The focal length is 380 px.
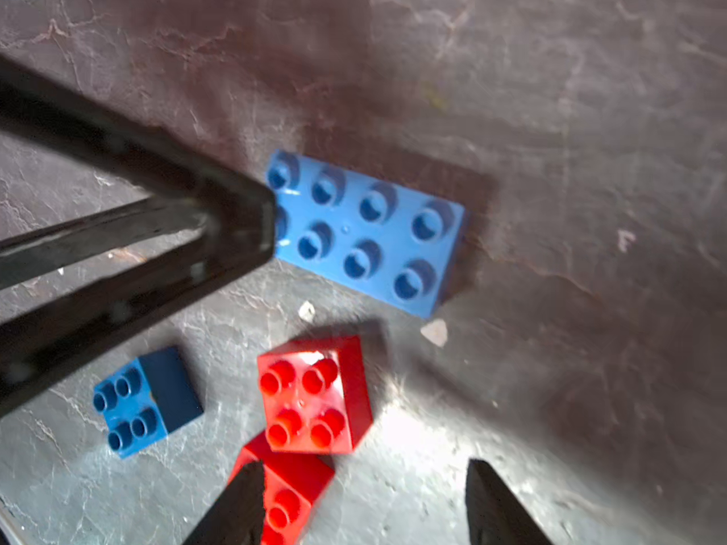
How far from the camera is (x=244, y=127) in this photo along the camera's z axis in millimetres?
148

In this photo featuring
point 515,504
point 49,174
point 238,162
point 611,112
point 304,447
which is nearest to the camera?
point 515,504

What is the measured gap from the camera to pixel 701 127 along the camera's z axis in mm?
99

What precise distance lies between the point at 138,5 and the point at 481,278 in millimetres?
176

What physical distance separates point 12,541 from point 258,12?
309 mm

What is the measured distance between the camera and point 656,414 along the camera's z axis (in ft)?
0.355

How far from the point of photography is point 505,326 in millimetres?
120

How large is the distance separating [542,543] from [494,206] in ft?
0.267

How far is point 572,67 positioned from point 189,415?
180mm

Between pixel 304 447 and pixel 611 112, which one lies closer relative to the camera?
pixel 611 112

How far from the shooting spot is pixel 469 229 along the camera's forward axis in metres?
0.122

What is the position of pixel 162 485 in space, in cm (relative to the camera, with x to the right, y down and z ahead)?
(-9.4, 9.3, 18.0)

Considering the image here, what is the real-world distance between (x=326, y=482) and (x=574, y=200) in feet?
0.398

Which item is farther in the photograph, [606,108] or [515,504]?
[606,108]

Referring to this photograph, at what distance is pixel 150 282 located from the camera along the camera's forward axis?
6.8 centimetres

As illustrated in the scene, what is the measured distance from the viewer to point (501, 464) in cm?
12.4

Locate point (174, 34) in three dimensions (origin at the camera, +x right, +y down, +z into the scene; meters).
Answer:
(-0.078, -0.091, 0.156)

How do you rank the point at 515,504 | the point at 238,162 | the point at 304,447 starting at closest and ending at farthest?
the point at 515,504 < the point at 304,447 < the point at 238,162

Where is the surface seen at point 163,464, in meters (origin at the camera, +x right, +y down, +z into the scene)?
(-0.093, 0.083, 0.178)

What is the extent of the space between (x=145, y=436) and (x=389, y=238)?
0.121m

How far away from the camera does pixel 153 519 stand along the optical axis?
18.4 centimetres

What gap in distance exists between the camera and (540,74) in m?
0.111

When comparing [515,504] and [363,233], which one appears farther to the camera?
[363,233]
